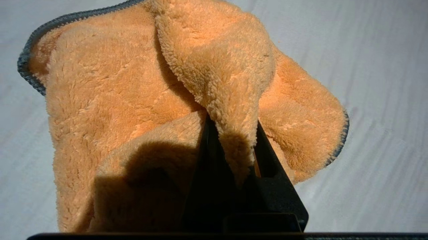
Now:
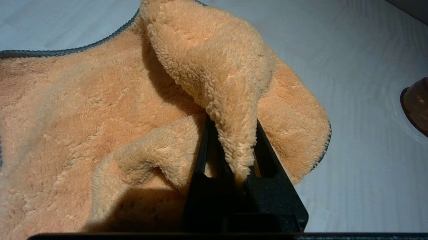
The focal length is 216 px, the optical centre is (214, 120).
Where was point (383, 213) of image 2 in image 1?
out of view
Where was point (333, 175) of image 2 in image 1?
[415, 119]
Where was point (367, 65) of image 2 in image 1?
out of view
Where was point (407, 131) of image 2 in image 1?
out of view
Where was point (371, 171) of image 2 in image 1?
out of view
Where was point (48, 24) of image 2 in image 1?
out of view
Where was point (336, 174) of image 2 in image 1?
[419, 118]
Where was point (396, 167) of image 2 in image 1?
out of view
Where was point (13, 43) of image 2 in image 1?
out of view
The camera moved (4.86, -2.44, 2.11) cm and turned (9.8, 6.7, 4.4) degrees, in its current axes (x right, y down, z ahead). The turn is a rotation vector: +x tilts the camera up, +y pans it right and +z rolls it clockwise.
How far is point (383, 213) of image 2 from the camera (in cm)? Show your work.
Same point in image 1: out of view, so can't triangulate
Depth ~ 16.2 cm
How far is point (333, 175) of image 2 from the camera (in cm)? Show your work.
Same point in image 1: (415, 119)
Lens distortion: small
Without the rotation = (415, 119) rotated by (-9.8, -6.7, -4.4) degrees = (374, 141)
Shift in x = 374 - 333 = 41 px
Pixels from centre = 374 - 214 = 160 px
Depth = (focal length * move right - pixels from centre * move ahead) / shift = (216 * 4.86 - 160 * 2.11) / 41 = (1049.76 - 337.6) / 41 = 712.16 / 41 = 17.4 cm
